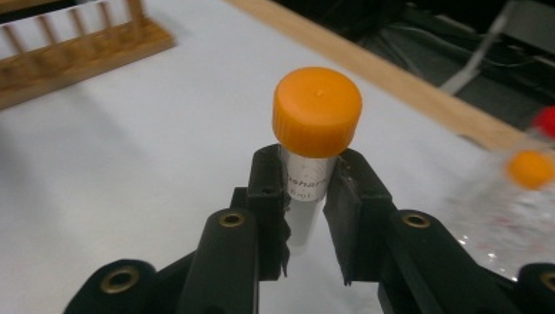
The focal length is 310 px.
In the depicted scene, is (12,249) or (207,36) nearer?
(12,249)

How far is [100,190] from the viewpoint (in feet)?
0.880

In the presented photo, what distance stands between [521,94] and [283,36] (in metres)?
1.563

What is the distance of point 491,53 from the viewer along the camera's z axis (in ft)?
5.394

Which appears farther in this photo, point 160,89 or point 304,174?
point 160,89

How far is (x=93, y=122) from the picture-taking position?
12.53 inches

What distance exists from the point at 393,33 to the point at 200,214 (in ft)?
6.062

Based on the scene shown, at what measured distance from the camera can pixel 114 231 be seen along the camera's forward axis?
0.804 ft

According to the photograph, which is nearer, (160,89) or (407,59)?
(160,89)

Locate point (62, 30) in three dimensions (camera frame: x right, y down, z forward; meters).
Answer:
(-0.291, -0.171, 0.412)

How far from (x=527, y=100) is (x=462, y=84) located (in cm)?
31.2

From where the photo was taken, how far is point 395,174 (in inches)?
12.11

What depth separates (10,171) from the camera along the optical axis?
272 mm

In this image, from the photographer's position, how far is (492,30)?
4.449 ft

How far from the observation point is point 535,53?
5.280 ft

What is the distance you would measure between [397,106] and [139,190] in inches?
11.89

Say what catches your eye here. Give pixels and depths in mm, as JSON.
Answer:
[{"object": "orange cap", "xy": [317, 112], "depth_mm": 65}]

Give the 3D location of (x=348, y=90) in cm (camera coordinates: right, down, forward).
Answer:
(1.6, -1.5, 6.9)
